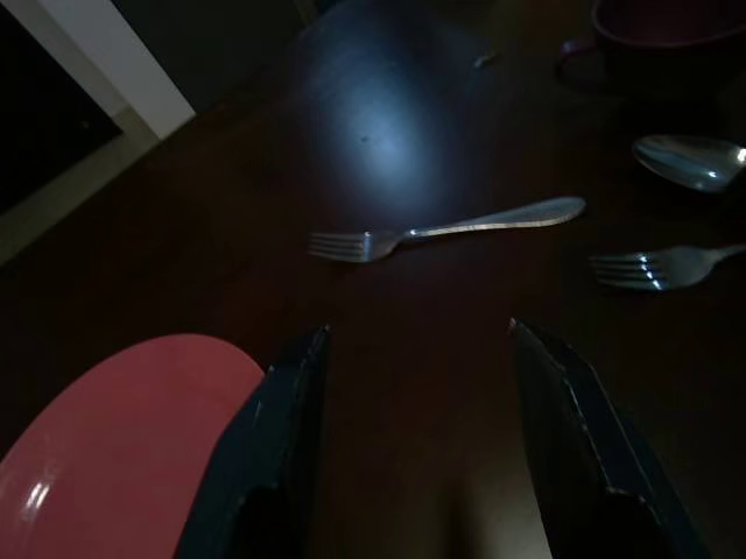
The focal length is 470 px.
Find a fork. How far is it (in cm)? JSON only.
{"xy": [356, 247], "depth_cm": 31.1}
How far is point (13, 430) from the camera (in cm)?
32.7
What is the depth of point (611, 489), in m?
0.063
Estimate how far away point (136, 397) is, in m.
0.303
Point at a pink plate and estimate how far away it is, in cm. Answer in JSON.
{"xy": [99, 480], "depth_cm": 27.9}
